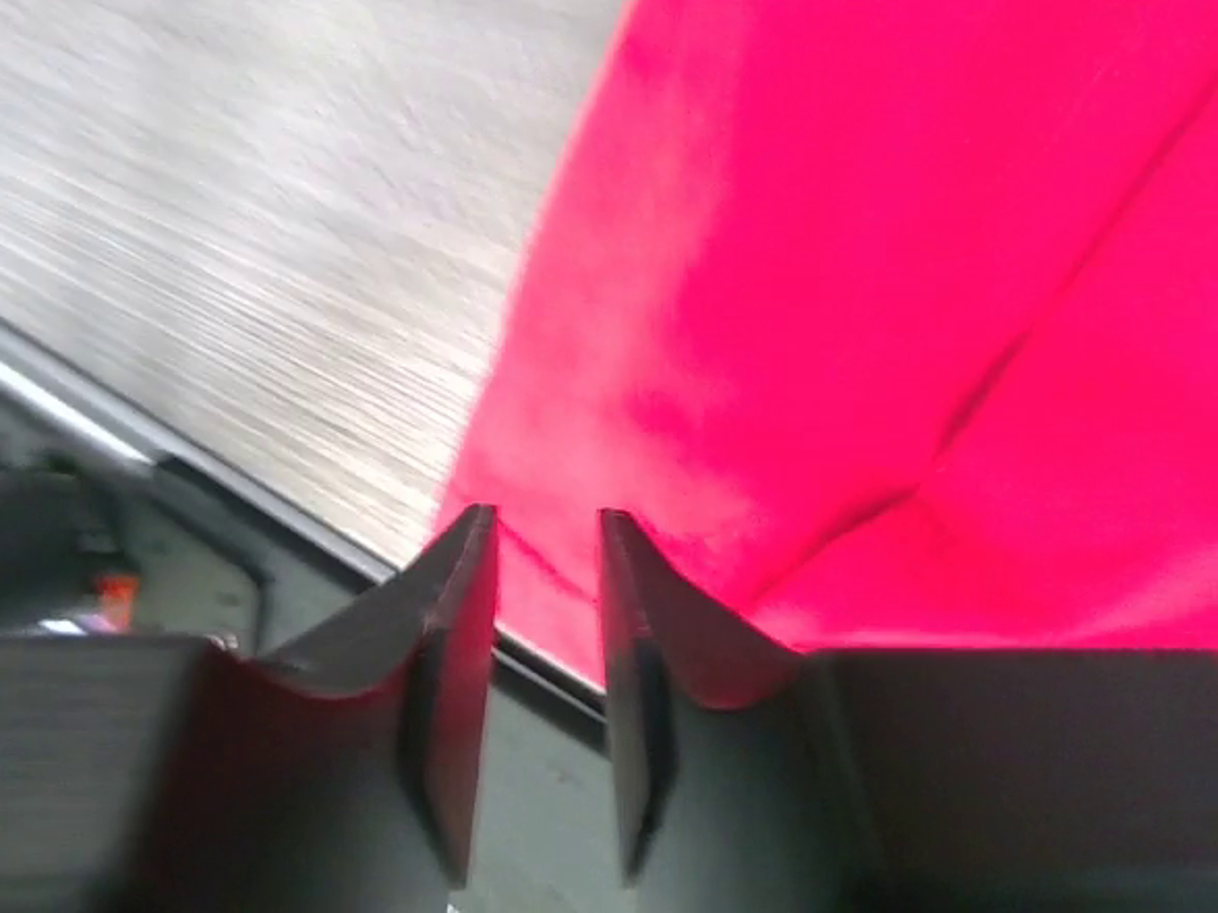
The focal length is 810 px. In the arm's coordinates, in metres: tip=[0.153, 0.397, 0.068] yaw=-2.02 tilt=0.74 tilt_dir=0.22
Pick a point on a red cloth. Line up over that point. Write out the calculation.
Red cloth: pixel (866, 313)
Spot straight below the gripper: (655, 448)
Error right in the image ≈ 0.044 m
Error up in the image ≈ 0.037 m
Image right, in the arm's axes = (cos(yaw), sin(yaw)) = (cos(-2.02), sin(-2.02)) = (-0.434, -0.901)
Image up, in the arm's axes = (-sin(yaw), cos(yaw)) = (0.901, -0.434)
Move = error right × image right + error up × image up = 0.044 × (-0.434, -0.901) + 0.037 × (0.901, -0.434) = (0.014, -0.056) m
Goal = tip + move = (0.153, 0.397) + (0.014, -0.056) = (0.167, 0.341) m
Distance to move = √(0.014² + (-0.056)²) = 0.058 m
Lined up before moving (within 0.02 m)? 0.058 ≥ 0.02, so no
